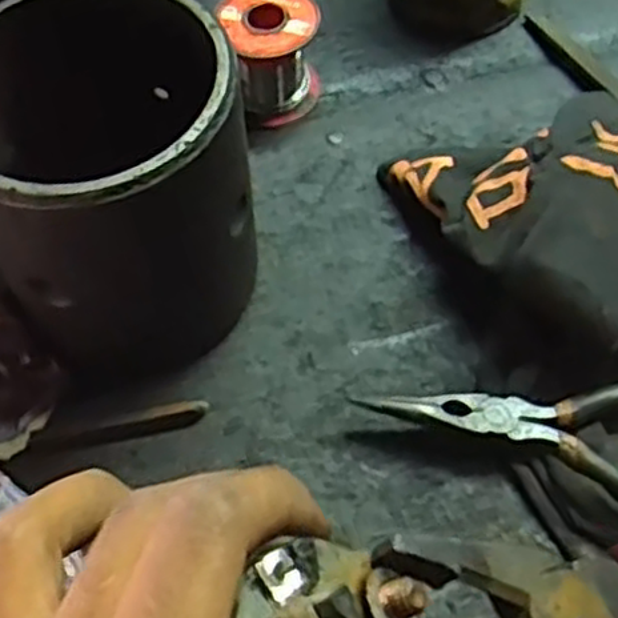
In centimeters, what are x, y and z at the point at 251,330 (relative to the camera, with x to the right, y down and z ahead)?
(-2.7, 0.9, 40.0)

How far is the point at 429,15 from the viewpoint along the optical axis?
0.482 m

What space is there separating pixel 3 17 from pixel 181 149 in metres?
0.109

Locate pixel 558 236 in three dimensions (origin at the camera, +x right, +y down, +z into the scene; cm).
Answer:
(9.5, -2.9, 34.7)

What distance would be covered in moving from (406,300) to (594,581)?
7.76 inches

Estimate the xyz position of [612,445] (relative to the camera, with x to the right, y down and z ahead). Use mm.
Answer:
(117, 51, 364)

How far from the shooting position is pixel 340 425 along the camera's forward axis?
37.5 centimetres

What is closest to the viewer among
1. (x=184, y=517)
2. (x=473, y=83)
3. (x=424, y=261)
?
(x=184, y=517)

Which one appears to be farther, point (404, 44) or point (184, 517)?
point (404, 44)

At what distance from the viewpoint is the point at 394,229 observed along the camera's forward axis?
0.425m

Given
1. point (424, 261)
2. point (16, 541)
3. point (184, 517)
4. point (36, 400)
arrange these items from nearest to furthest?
point (184, 517) < point (16, 541) < point (36, 400) < point (424, 261)

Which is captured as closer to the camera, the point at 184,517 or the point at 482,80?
the point at 184,517

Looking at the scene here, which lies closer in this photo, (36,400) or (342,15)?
(36,400)

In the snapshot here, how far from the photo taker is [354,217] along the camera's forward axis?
0.429 meters

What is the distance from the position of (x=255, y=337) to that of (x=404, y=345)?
6.6 cm

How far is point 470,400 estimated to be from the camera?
14.12 inches

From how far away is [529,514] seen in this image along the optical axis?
0.349m

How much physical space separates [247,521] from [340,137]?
28.9 centimetres

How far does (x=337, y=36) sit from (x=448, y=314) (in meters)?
0.194

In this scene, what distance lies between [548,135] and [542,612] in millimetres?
228

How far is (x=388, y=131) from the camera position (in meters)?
0.459

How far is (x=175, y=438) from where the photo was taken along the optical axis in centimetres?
37.3

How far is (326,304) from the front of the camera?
1.332 feet
